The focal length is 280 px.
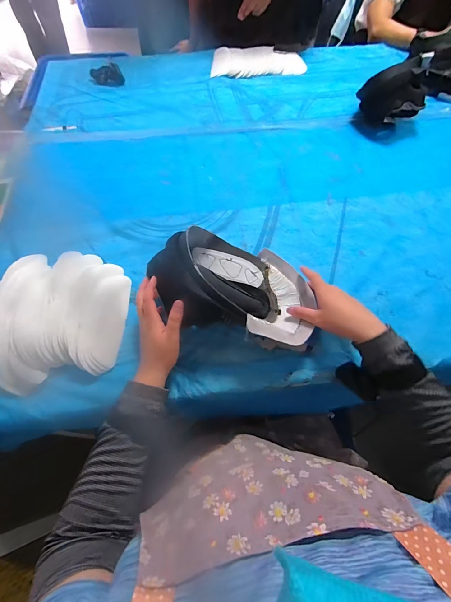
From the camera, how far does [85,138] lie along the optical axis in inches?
30.02

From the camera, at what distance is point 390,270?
0.605 metres

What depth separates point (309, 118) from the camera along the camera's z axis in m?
0.841

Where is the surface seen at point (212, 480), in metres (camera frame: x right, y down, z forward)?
(-0.016, 0.206, 0.331)

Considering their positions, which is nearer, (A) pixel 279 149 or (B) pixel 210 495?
(B) pixel 210 495

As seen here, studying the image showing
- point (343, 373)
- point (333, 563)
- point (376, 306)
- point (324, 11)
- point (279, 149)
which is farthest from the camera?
point (324, 11)

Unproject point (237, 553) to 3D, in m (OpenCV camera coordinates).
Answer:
(0.009, 0.204, 0.236)

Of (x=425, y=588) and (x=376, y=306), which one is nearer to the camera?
(x=425, y=588)

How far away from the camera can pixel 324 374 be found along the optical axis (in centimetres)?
48.7

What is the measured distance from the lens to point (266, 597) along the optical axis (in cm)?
20.2

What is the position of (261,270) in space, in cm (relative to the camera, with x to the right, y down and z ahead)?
(6.8, -6.0, 54.6)

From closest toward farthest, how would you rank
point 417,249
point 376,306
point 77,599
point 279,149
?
1. point 77,599
2. point 376,306
3. point 417,249
4. point 279,149

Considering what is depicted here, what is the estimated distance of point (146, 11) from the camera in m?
1.435

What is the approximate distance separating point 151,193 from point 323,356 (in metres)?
0.524

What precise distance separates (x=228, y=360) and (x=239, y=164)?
0.509 metres

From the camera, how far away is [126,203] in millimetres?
645

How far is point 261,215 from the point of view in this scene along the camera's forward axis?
648 millimetres

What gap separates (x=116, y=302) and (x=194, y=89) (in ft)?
2.591

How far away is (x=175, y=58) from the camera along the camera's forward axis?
987 millimetres

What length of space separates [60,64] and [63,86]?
0.611 ft

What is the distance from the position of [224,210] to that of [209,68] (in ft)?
2.212

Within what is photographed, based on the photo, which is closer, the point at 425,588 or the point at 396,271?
the point at 425,588

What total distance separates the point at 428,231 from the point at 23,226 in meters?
0.917
